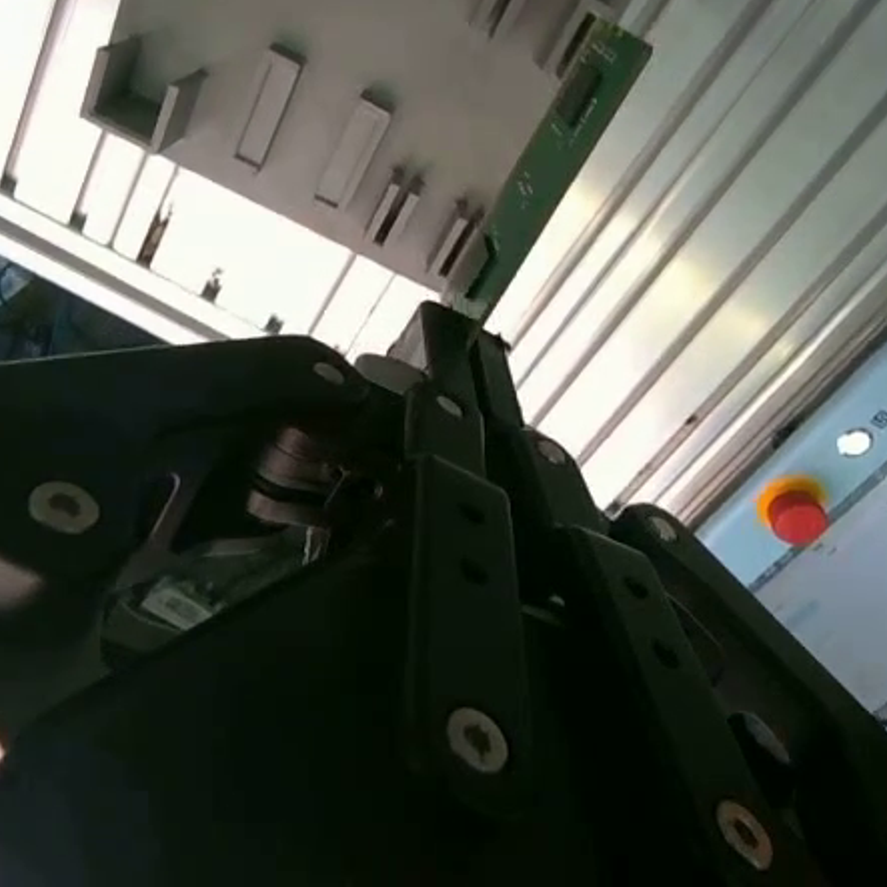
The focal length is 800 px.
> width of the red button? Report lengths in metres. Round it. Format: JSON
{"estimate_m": 0.03}
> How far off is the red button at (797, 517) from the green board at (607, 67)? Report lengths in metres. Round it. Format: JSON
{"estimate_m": 0.34}
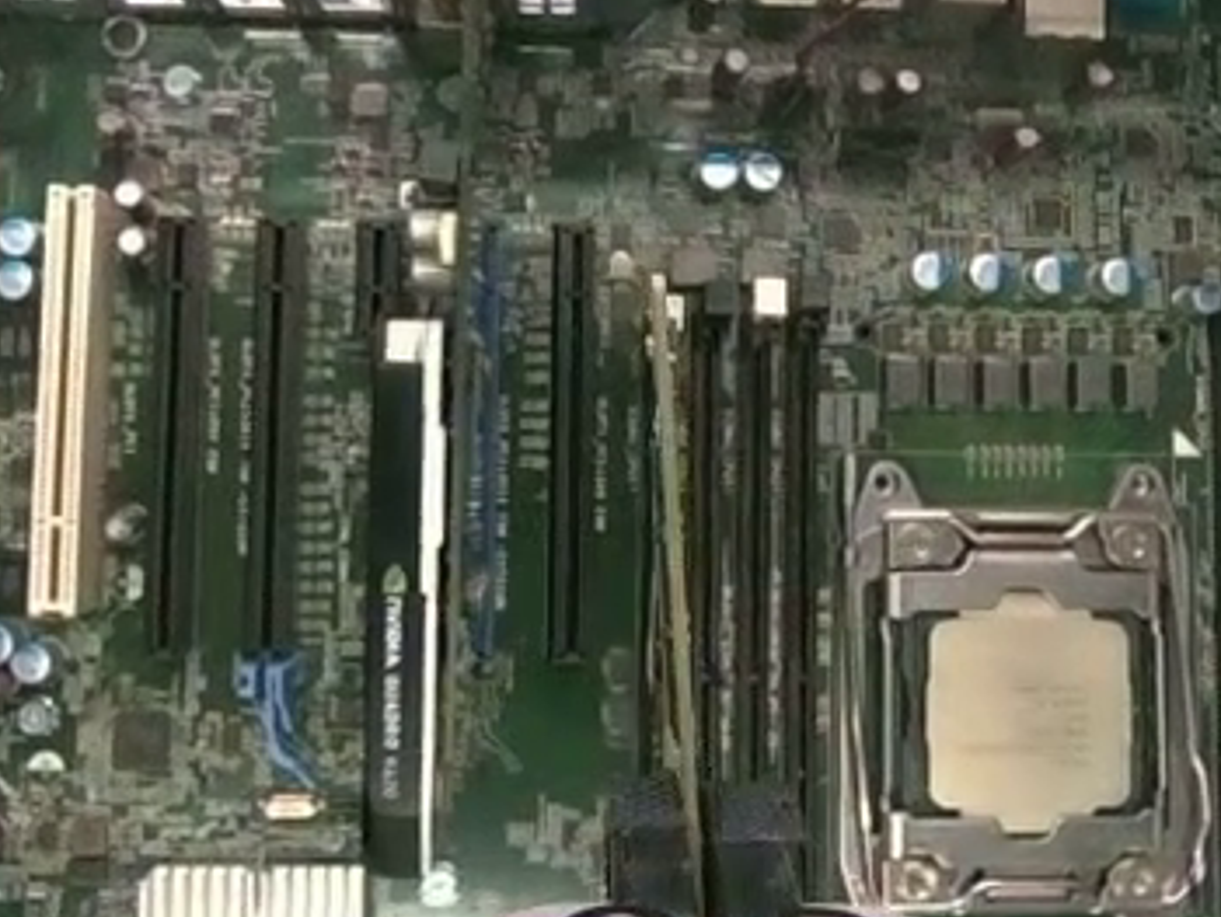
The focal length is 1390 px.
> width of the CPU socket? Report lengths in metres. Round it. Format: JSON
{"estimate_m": 0.07}
